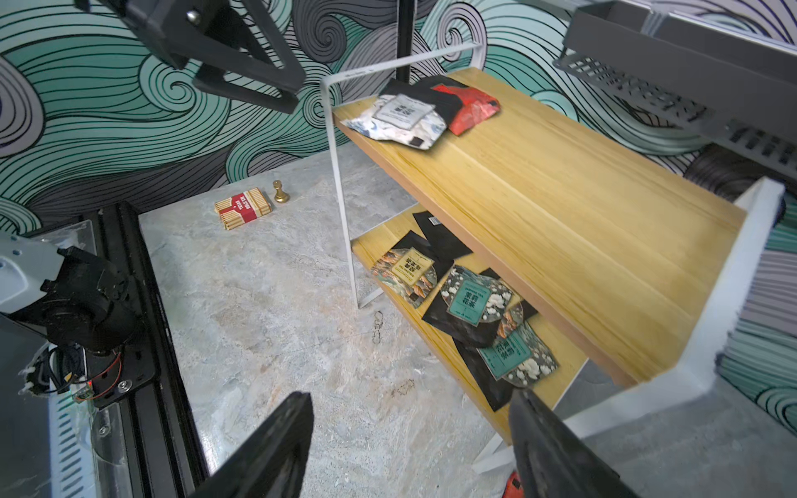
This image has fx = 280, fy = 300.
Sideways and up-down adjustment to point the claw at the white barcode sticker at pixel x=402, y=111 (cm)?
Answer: Left by 0.5 cm, then up by 7.7 cm
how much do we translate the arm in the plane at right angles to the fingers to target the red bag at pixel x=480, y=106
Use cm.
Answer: Right by 6.6 cm, then up by 8.0 cm
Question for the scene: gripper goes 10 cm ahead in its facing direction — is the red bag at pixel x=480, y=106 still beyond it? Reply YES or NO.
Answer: YES
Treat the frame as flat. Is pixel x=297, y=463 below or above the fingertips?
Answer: Below
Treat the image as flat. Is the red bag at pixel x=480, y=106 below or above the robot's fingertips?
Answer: Above
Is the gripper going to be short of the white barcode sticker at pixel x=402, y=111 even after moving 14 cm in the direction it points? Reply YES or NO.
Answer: YES
